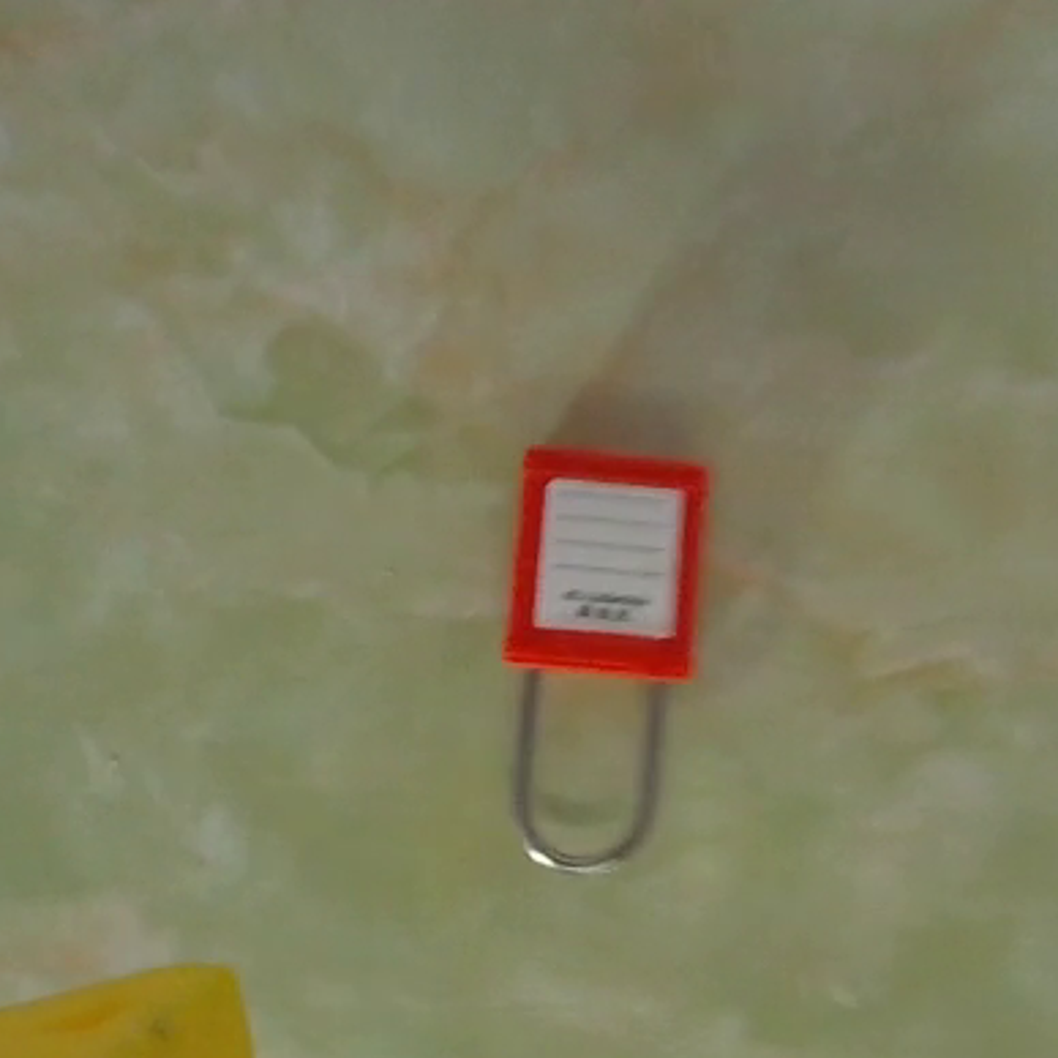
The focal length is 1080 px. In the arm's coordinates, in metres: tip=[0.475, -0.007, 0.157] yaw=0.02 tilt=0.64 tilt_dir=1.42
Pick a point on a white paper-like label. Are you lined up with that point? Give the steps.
White paper-like label: at (617, 546)
Spot straight below the gripper: (609, 829)
Offset right in the image ~ -0.001 m
Offset up in the image ~ 0.058 m
Image right, in the arm's axes = (cos(yaw), sin(yaw)) = (cos(0.02), sin(0.02)) = (1.000, 0.020)
Image up, in the arm's axes = (-sin(yaw), cos(yaw)) = (-0.020, 1.000)
Move = offset right * image right + offset up * image up = -0.001 * (1.000, 0.020) + 0.058 * (-0.020, 1.000) = (-0.002, 0.058) m
Target = tip + move = (0.475, -0.007) + (-0.002, 0.058) = (0.473, 0.051) m
Distance to move = sqrt((-0.002)**2 + 0.058**2) = 0.058 m
Lined up (within 0.02 m)? 0.058 >= 0.02, so no
